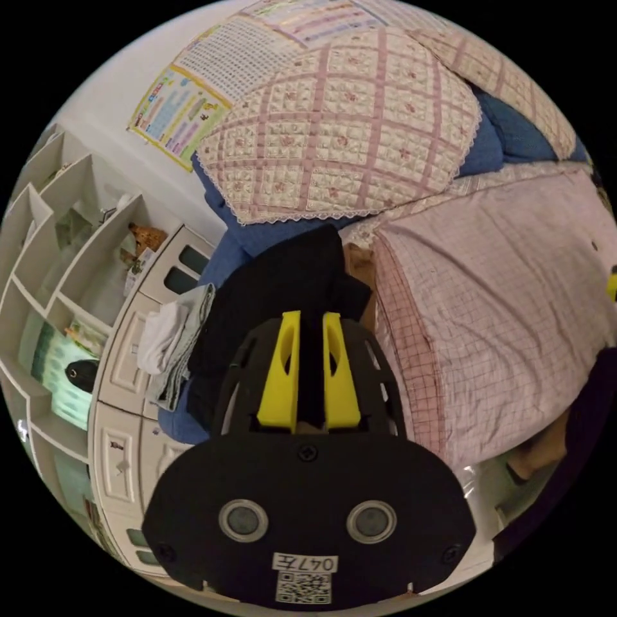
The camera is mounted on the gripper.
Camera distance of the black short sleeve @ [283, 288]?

In this image, the depth of the black short sleeve @ [283, 288] is roughly 38.6 cm.

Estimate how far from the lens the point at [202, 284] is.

The z-distance from the camera to the point at [202, 284] is 77.8 cm.

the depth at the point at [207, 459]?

In camera coordinates, the point at [207, 459] has a depth of 4.3 cm.

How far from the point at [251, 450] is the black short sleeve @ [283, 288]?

As the crow flies, the black short sleeve @ [283, 288] to the point at [251, 450] is 35.5 cm.

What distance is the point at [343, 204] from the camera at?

The picture puts the point at [343, 204] at a depth of 59.3 cm.

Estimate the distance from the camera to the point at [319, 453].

Relative to the camera, the point at [319, 453] sits at a depth of 4.7 cm.

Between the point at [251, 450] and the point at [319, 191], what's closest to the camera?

Measured from the camera, the closer of the point at [251, 450] and the point at [319, 191] is the point at [251, 450].

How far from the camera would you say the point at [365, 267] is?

In camera coordinates, the point at [365, 267] has a depth of 54.5 cm.

